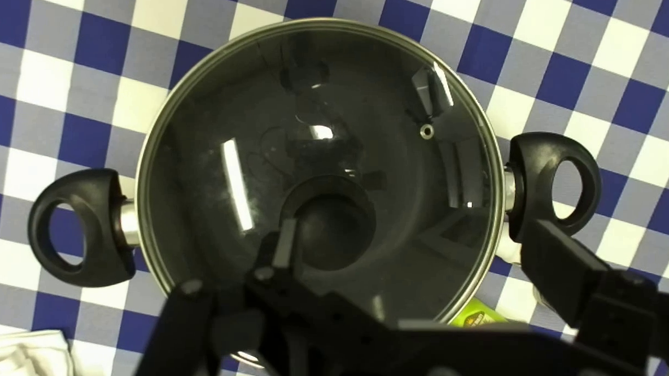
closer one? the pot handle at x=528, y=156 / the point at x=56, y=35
The pot handle at x=528, y=156
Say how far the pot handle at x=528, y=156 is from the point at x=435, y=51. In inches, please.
Approx. 5.4 inches
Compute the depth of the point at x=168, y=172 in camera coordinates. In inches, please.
Approx. 10.5 inches
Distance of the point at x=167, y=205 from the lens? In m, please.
Approx. 0.274 meters
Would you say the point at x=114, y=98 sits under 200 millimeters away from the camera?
Nope
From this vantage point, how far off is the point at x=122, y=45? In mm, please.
Approx. 345 millimeters
